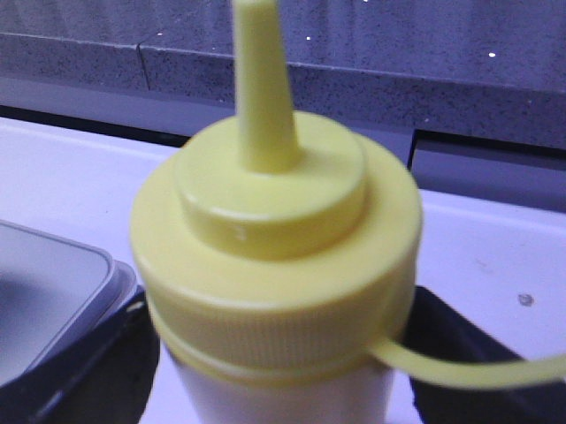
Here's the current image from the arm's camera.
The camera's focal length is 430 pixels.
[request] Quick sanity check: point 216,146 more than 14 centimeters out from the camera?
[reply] No
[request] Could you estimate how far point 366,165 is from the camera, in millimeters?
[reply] Depth: 83 millimeters.
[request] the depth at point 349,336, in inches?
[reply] Somewhere near 2.9 inches.
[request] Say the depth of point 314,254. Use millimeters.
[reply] Maybe 73 millimeters.
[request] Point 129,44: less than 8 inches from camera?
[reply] No
